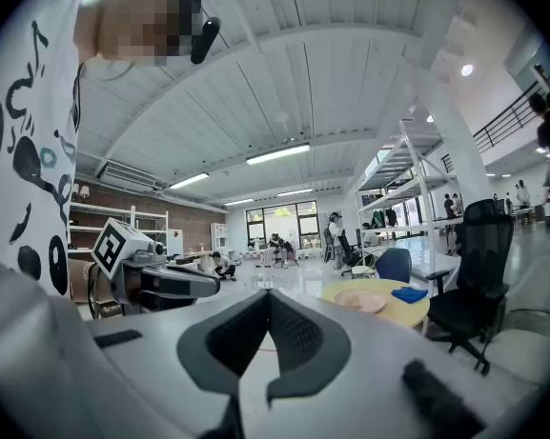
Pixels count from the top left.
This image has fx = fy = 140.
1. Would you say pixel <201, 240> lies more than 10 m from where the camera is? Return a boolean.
False
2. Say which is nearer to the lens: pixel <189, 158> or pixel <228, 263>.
pixel <189, 158>
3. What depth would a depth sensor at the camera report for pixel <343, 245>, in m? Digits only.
3.05
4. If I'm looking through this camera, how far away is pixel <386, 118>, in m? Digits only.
1.74
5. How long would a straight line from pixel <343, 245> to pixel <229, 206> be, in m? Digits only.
4.22
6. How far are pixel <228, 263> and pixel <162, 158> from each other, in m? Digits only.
3.06
